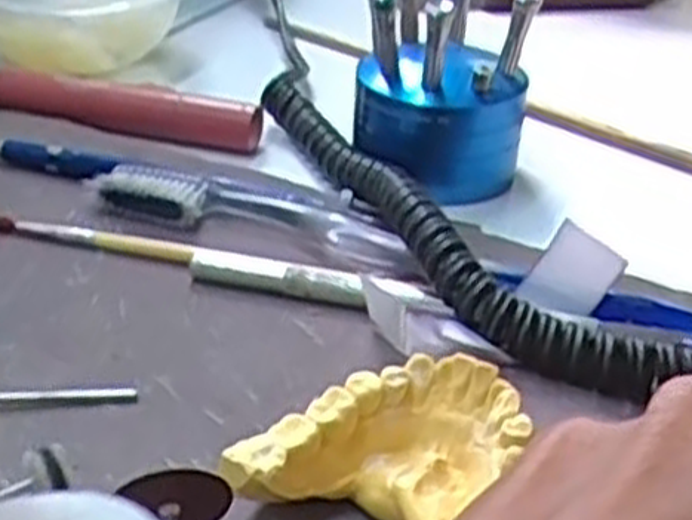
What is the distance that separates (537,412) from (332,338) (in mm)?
57

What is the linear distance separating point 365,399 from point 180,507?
0.047 metres

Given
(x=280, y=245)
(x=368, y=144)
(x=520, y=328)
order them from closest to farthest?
1. (x=520, y=328)
2. (x=280, y=245)
3. (x=368, y=144)

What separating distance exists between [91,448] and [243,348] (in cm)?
5.3

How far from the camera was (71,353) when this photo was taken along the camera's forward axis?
290 millimetres

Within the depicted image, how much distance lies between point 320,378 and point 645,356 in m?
0.082

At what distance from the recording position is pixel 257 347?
295 millimetres

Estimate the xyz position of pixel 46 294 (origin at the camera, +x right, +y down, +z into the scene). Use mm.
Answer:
(-85, 10, 313)

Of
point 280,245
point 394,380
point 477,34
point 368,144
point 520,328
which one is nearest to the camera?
point 394,380

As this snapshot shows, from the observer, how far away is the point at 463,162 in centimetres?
37.3

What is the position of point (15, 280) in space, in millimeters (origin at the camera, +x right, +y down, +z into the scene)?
(-96, 6, 318)

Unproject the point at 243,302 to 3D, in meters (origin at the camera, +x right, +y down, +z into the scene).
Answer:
(-0.029, 0.012, 0.314)

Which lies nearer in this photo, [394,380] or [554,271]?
[394,380]

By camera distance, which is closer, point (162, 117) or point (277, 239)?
point (277, 239)

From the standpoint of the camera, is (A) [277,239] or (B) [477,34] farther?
(B) [477,34]

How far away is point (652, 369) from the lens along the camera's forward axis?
0.283 metres

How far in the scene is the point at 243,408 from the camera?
10.81 inches

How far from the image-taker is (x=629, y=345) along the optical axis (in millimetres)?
285

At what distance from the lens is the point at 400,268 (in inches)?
12.99

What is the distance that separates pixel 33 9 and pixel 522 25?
0.184 metres

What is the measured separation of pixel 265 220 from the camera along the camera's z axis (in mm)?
350

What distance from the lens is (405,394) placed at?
0.248 meters

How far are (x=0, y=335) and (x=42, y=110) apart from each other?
0.480 ft
